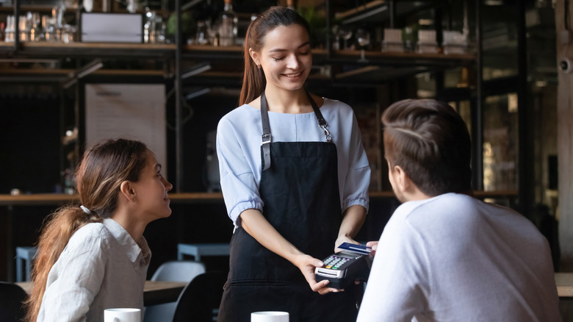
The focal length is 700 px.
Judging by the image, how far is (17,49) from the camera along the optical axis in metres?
5.04

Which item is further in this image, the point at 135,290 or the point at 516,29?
the point at 516,29

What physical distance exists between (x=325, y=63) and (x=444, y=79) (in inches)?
101

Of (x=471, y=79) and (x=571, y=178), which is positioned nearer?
(x=571, y=178)

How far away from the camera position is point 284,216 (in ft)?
6.08

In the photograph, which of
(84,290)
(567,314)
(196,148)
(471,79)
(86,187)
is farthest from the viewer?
(196,148)

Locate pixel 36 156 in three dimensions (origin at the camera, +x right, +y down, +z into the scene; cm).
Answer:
(-296, -6, 829)

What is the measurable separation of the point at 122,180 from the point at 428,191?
96 cm

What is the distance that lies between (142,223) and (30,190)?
683 centimetres

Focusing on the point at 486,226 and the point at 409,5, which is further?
the point at 409,5

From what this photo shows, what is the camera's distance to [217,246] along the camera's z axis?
4.79m

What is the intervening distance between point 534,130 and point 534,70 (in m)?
0.59

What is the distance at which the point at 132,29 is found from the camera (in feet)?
17.3

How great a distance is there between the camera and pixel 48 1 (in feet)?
24.3

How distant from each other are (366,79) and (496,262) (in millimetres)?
6353

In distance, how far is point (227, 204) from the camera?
1856 mm

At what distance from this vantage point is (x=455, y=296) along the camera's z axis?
3.40 feet

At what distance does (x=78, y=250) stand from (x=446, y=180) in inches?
35.9

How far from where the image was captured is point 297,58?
187 centimetres

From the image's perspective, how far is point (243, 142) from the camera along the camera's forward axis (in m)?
1.89

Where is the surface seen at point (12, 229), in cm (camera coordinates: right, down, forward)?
(-188, 47, 480)

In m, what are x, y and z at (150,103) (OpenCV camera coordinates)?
(-1.41, -0.60, 7.29)

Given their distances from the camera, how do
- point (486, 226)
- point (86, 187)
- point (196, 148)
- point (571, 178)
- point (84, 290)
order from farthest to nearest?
point (196, 148), point (571, 178), point (86, 187), point (84, 290), point (486, 226)
